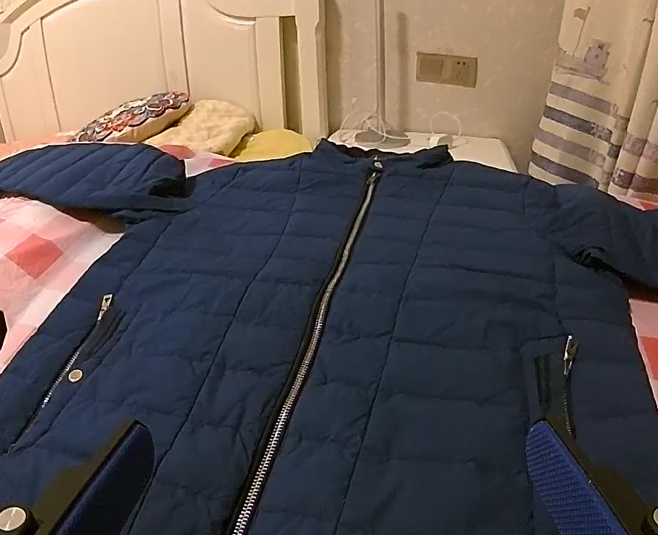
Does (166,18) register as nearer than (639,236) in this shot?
No

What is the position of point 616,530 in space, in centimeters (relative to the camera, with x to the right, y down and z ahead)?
(5.2, 4.7, 5.8)

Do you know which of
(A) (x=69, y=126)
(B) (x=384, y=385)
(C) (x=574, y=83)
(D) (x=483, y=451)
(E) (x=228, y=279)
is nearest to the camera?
(D) (x=483, y=451)

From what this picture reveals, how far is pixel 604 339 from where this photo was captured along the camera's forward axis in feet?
1.00

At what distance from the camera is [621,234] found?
401mm

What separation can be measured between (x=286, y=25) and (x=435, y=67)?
17.61 inches

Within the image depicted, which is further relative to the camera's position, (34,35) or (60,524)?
(34,35)

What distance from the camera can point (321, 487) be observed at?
0.735 ft

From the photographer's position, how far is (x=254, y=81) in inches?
50.14

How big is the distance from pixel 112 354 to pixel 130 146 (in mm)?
394

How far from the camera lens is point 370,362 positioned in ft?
0.99

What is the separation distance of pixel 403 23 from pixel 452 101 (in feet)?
0.90

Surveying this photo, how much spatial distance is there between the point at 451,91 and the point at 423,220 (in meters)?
0.90

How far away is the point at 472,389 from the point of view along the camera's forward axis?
276 millimetres

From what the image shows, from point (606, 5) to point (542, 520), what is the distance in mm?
1006

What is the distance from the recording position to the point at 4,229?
46.8 centimetres

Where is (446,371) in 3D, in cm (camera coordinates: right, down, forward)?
(8.0, 7.0, 29.1)

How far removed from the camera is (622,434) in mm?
232

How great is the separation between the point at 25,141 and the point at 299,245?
1636mm

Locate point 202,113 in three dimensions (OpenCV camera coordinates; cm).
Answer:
(-36.5, -44.8, 121.1)

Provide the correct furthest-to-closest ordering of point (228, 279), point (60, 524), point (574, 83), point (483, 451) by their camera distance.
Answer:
point (574, 83)
point (228, 279)
point (483, 451)
point (60, 524)

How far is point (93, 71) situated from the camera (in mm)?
1334

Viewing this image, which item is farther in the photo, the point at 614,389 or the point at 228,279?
the point at 228,279
